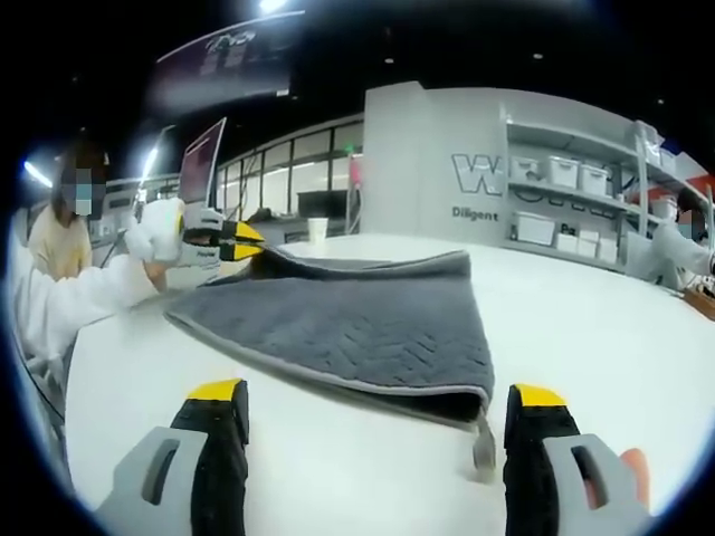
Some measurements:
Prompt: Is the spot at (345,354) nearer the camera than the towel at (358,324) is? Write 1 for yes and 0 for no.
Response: 1

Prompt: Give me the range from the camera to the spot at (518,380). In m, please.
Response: ~0.147 m

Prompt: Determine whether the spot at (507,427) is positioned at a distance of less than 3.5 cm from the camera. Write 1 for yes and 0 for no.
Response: 0

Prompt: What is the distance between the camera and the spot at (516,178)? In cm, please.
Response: ~167.9 cm

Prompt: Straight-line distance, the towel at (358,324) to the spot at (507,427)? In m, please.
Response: ~0.156 m

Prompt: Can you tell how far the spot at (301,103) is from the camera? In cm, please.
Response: ~288.5 cm

